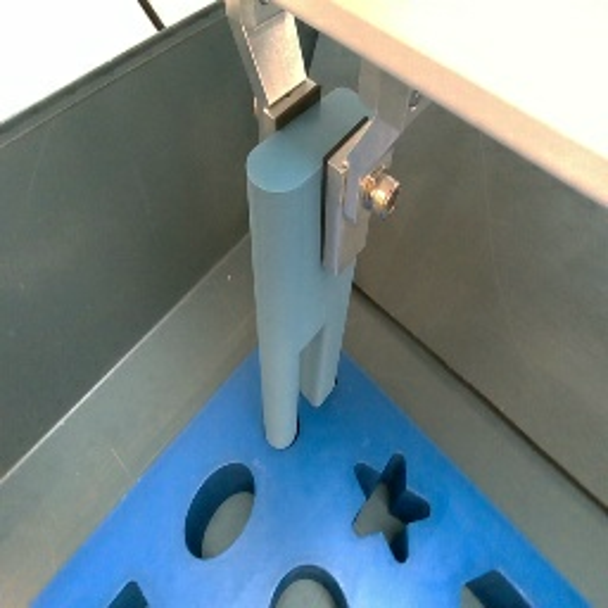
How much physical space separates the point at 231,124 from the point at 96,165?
0.382 feet

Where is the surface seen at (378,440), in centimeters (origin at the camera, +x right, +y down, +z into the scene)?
(5.1, 6.4, 23.2)

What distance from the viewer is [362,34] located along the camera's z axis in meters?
0.078

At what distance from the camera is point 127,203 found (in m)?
0.274

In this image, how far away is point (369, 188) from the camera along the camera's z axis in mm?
111

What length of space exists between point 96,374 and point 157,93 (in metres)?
0.172

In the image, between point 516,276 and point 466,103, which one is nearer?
point 466,103

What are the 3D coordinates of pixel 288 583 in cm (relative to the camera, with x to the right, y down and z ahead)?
(-0.5, 12.4, 21.7)

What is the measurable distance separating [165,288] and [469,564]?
0.270 metres

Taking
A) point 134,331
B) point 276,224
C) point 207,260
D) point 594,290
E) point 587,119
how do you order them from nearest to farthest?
point 587,119 < point 276,224 < point 594,290 < point 134,331 < point 207,260

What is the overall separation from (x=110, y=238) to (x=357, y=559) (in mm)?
234

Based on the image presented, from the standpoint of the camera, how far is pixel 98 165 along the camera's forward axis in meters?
0.251

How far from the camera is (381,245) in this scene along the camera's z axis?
32.8cm

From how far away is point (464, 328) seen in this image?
0.979 ft

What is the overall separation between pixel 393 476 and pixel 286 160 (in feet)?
0.614

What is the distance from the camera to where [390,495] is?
250 mm

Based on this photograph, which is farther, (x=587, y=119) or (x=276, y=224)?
(x=276, y=224)

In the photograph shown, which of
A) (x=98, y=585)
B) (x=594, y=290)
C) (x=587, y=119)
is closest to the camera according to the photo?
(x=587, y=119)

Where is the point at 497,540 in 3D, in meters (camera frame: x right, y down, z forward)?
(0.113, 0.100, 0.207)

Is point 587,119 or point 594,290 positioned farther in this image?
point 594,290

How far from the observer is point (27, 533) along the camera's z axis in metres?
0.252

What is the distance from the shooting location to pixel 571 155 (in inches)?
2.41

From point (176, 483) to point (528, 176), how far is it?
0.286 meters
